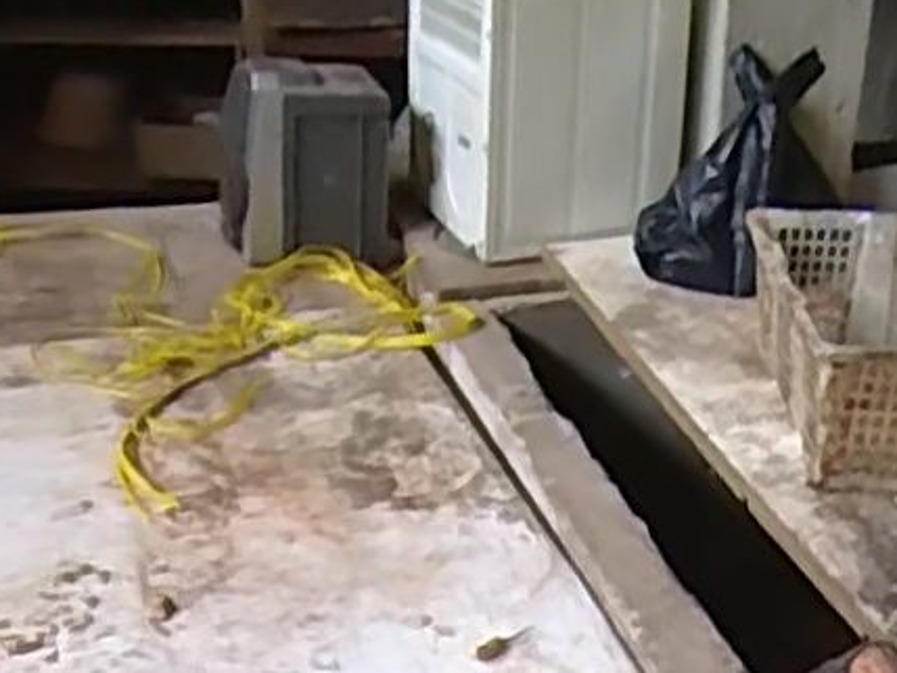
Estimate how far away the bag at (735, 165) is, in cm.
166.7
